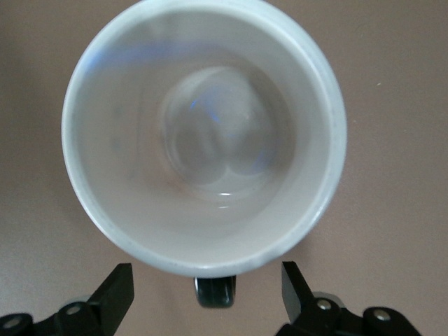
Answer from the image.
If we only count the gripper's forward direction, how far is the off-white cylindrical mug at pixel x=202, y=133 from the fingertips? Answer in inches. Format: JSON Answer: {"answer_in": 0.8}
